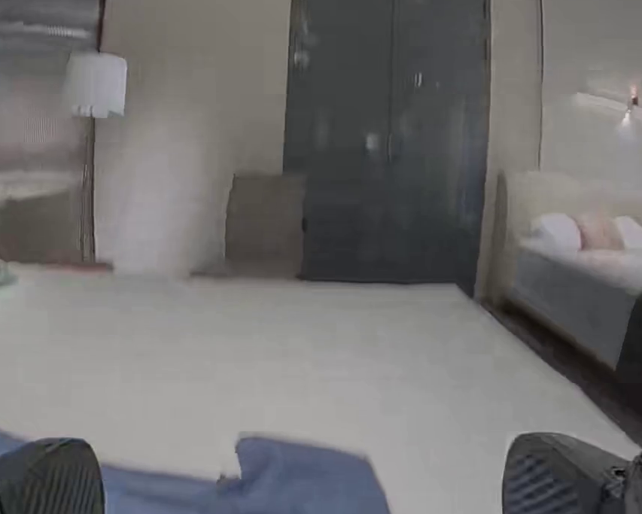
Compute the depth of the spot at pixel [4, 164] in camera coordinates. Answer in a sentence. The range from the camera to the spot at pixel [4, 164] is 1.75 m.
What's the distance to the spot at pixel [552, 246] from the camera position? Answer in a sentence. In camera coordinates, the spot at pixel [552, 246] has a depth of 2.42 m.
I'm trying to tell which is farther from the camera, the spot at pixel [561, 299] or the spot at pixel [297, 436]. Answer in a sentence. Between the spot at pixel [561, 299] and the spot at pixel [297, 436], the greater distance from the camera belongs to the spot at pixel [561, 299].
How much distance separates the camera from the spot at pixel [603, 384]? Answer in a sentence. Looking through the camera, the spot at pixel [603, 384] is about 1.64 m away.
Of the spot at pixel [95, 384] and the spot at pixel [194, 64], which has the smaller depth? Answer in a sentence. Out of the spot at pixel [95, 384] and the spot at pixel [194, 64], closest to the camera is the spot at pixel [95, 384].
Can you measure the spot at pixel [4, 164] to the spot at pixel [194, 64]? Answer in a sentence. The spot at pixel [194, 64] lies at a distance from the spot at pixel [4, 164] of about 1.43 m.
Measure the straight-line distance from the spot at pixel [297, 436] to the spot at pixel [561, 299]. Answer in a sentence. The straight-line distance between the spot at pixel [297, 436] and the spot at pixel [561, 299] is 2.04 m.
